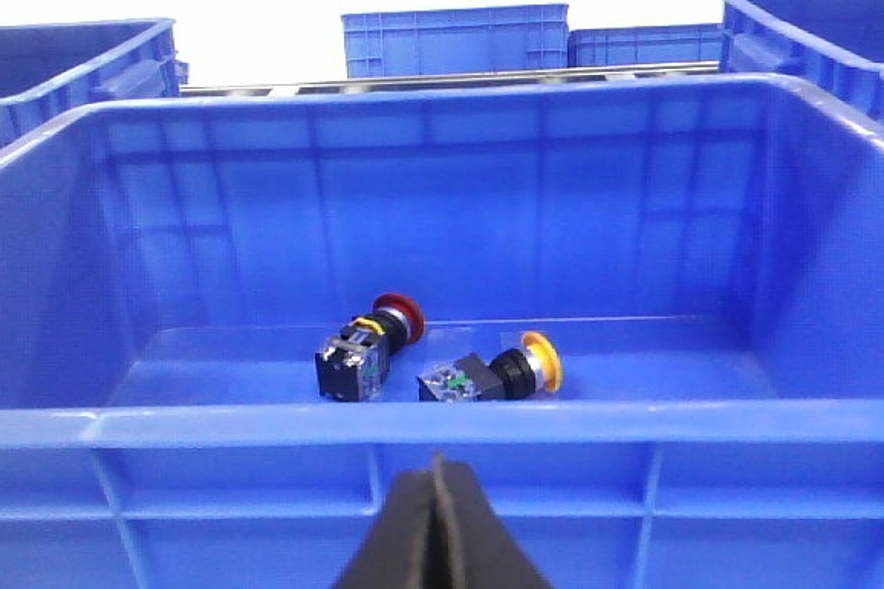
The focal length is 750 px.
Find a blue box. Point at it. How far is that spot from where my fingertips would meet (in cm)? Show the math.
Where the fingertips would meet: at (438, 524), depth ≈ 11.7 cm
Blue box: at (496, 37), depth ≈ 143.2 cm
Forward = object depth − fingertip depth = 143.2 − 11.7 = 131.5 cm
Right of the fingertips ≈ 14.3 cm
Down from the fingertips ≈ -56.1 cm
Distance = √(forward² + right² + down²) = √(131.5² + 14.3² + (-56.1)²) = 143.7 cm
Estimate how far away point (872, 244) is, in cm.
33.6
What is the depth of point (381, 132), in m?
0.46
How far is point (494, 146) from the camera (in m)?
0.46
